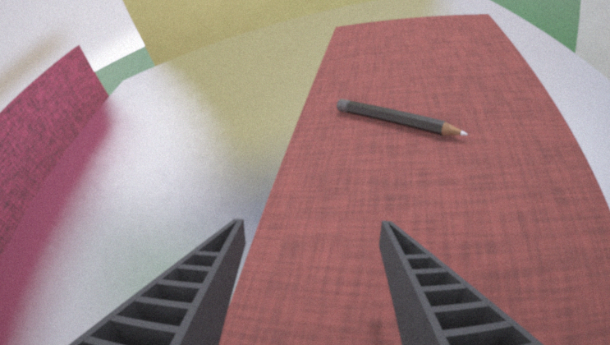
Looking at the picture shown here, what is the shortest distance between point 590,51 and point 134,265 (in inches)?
32.29

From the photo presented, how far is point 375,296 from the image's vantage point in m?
0.139

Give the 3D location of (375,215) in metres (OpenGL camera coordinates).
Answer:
(0.038, -0.023, -0.173)

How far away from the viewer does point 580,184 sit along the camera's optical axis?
5.56 inches

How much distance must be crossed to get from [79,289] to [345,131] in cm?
23.4

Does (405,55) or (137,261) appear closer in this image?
(137,261)

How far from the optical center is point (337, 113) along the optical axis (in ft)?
0.831

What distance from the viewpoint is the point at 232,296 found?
0.159m

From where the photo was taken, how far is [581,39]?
0.473 m

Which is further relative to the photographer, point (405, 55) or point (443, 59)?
point (405, 55)

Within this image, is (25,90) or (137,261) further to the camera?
(25,90)

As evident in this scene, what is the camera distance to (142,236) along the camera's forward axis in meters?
0.213

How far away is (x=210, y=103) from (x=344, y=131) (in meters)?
0.172

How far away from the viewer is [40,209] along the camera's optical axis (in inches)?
11.76

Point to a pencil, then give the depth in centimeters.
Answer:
(398, 117), 21.6 centimeters

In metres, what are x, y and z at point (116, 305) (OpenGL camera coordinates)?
(-0.121, -0.085, -0.172)

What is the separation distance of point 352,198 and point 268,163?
7.4 centimetres

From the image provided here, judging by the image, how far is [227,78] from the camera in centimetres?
37.7
